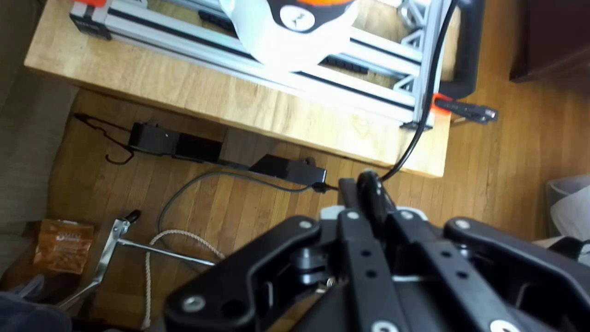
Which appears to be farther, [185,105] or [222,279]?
[185,105]

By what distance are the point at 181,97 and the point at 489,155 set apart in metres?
1.416

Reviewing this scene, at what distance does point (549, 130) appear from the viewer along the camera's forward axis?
61.58 inches

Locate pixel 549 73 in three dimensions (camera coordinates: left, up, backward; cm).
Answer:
(-102.8, 38.5, -138.4)

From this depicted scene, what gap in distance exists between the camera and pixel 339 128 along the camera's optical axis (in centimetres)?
50.5

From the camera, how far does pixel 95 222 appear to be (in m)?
1.050

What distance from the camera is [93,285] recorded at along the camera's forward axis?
90.5 cm

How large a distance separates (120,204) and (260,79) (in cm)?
82.4

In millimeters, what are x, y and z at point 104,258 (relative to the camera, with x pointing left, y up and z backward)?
(539, -255, -946)

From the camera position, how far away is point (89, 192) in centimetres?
105.5

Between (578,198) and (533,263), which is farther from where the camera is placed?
(578,198)

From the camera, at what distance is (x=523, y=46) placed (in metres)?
1.579

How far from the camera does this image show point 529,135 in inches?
60.41

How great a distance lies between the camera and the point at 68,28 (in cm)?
43.0

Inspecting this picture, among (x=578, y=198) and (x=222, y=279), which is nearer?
(x=222, y=279)

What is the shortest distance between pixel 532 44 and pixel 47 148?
185.8cm

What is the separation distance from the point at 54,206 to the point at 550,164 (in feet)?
6.441
